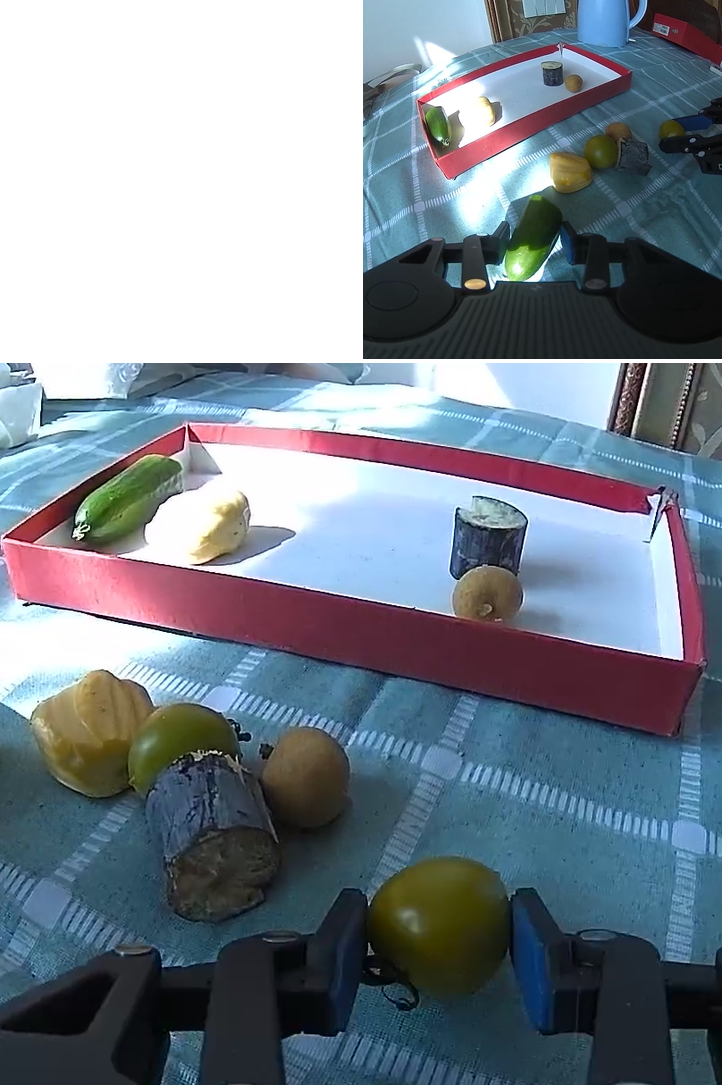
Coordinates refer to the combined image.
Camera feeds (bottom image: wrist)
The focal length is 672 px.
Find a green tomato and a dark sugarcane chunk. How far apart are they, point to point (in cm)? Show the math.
Green tomato: pixel (438, 923), depth: about 13.0 cm
Dark sugarcane chunk: pixel (215, 843), depth: about 16.3 cm
Difference across the image: about 5.7 cm
Depth difference = 16.3 - 13.0 = 3.3 cm
Total distance = sqrt(difference across the image^2 + depth difference^2) = sqrt(5.7^2 + 3.3^2) = 6.6 cm
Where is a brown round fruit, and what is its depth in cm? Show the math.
Location: (305, 776)
Edges: (302, 829), (306, 727)
Size in the image = sqrt((306 - 302)^2 + (829 - 727)^2) = 102 px
Physical size: about 3.1 cm
Distance from the camera = focal length * physical size / size in the image = 672 * 3.1 / 102 = 20.4 cm
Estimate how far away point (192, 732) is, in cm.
18.9
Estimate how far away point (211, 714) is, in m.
0.20
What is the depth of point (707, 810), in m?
0.23
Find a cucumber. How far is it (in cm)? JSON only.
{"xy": [126, 499], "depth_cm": 31.0}
